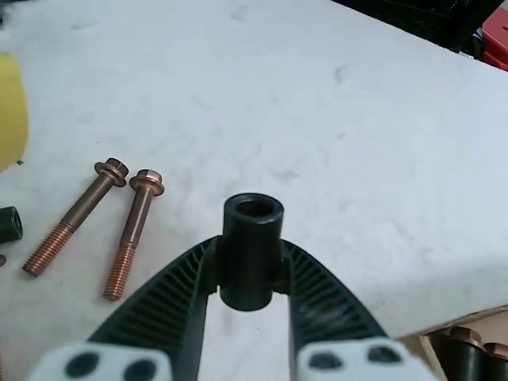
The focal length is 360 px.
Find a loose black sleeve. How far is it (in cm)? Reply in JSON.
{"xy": [252, 238], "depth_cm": 11.6}
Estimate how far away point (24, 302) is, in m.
0.17
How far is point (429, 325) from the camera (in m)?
0.21
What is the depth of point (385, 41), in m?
0.37
